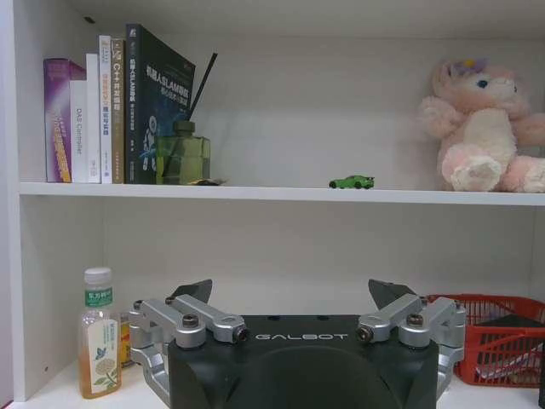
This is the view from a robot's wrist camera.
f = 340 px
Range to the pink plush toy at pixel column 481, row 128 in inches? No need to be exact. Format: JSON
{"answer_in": 24}
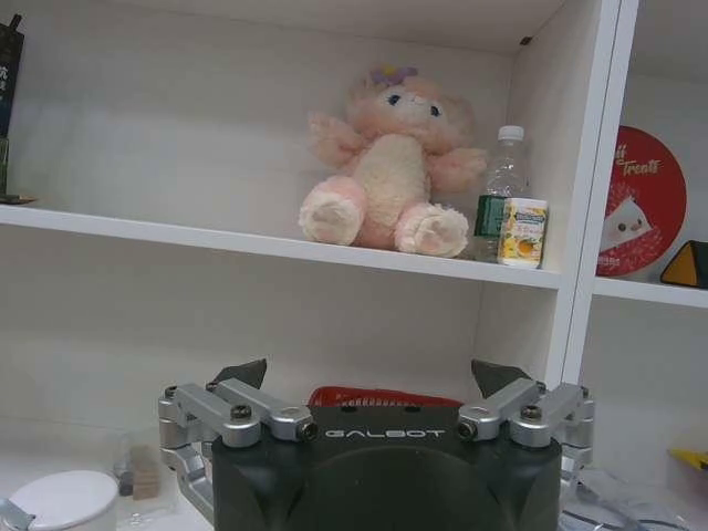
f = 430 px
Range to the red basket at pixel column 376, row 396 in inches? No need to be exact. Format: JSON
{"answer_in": 28}
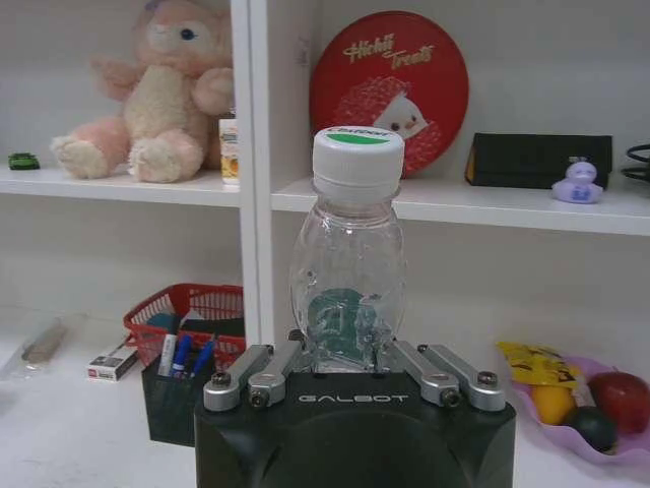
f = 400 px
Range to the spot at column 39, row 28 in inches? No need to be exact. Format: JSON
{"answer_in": 28}
